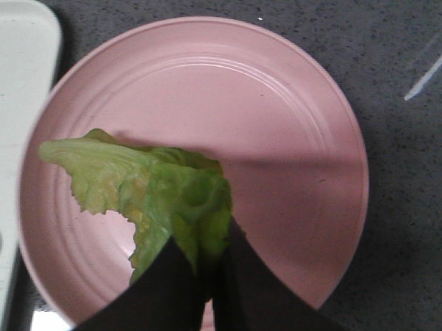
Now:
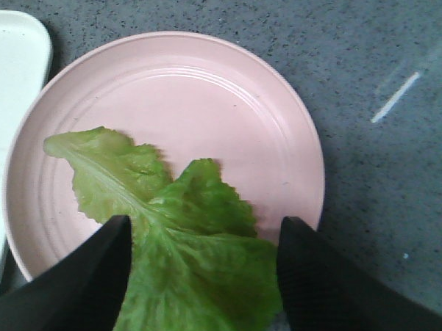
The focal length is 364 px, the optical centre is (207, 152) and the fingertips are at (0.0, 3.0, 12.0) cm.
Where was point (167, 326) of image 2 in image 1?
out of view
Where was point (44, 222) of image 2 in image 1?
[61, 229]
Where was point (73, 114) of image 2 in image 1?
[89, 112]
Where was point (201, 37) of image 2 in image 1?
[221, 20]
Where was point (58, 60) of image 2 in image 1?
[69, 49]
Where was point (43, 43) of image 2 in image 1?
[54, 31]
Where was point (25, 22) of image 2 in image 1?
[34, 10]
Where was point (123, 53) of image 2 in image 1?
[138, 44]
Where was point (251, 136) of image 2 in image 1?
[279, 128]
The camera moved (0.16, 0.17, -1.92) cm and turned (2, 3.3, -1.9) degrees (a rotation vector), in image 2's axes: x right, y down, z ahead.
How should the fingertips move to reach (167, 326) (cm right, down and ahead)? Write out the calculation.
Match in image 1: out of view, so can't triangulate
Depth by eye ~ 20.4 cm
Right of the camera = (x - centre x) * depth / focal length = (167 - 207) * 20.4 / 364 = -2.2 cm
Down from the camera = (y - centre y) * depth / focal length = (326 - 152) * 20.4 / 364 = 9.8 cm
From the fingertips = (right, down, depth) - fingertips = (-2.2, 9.8, 20.4) - (0.0, 3.0, 12.0) = (-2.2, 6.8, 8.4) cm
Would the fingertips close on that exact spot? no
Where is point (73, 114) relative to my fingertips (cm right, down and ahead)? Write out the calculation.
Match in image 1: (89, 112)
Lens distortion: small
With the camera's turn undone = (89, 112) rotated by (-2, -3.3, 1.9) degrees = (67, 120)
Parallax in x = 67 - 73 = -6 px, too small to triangulate
Depth by eye ~ 25.6 cm
Right of the camera = (x - centre x) * depth / focal length = (73 - 207) * 25.6 / 364 = -9.4 cm
Down from the camera = (y - centre y) * depth / focal length = (114 - 152) * 25.6 / 364 = -2.7 cm
From the fingertips = (right, down, depth) - fingertips = (-9.4, -2.7, 25.6) - (0.0, 3.0, 12.0) = (-9.4, -5.7, 13.6) cm
Would the fingertips close on that exact spot? no
